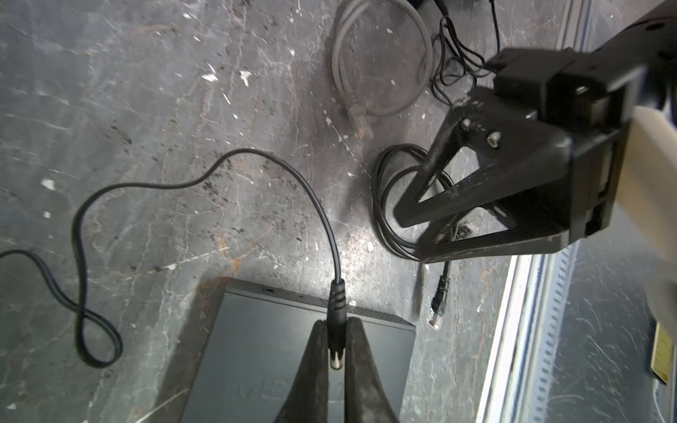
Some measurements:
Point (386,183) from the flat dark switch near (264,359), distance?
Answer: 16.6 cm
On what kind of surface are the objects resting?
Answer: The objects are resting on a worn grey surface with scratches and stains.
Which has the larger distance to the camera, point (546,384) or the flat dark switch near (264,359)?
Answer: point (546,384)
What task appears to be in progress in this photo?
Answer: A gripper appears to be handling a cable's plug near a flat dark box, possibly in order to connect it.
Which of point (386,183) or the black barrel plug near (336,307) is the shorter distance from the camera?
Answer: the black barrel plug near (336,307)
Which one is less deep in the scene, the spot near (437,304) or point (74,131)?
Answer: point (74,131)
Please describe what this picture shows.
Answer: The picture shows a gripper at the lower edge with a black cable's plug at its fingertips above a flat dark box, while a second black gripper and several coiled cables are visible to the right on a worn grey surface.
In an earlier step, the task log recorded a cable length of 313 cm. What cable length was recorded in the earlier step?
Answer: The recorded cable length was 313 cm.
